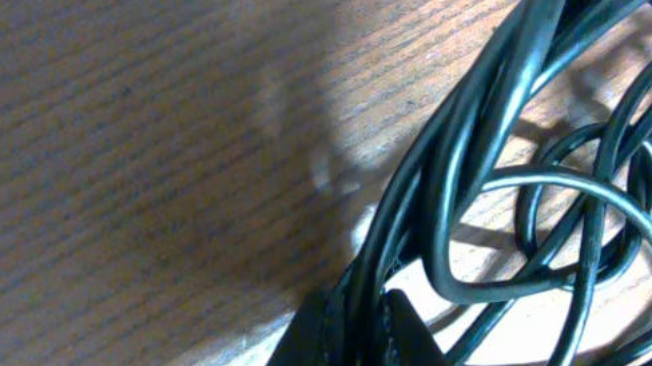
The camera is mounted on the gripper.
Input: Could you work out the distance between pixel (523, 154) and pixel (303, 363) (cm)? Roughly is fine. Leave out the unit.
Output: 8
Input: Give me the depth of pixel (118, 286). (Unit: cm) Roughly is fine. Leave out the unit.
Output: 9
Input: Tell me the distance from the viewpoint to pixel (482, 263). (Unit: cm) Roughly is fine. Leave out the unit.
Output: 12
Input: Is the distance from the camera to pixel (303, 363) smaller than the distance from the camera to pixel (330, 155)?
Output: Yes
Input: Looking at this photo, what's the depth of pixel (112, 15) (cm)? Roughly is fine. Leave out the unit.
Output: 9
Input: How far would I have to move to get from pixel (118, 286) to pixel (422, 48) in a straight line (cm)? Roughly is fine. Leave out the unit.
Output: 9
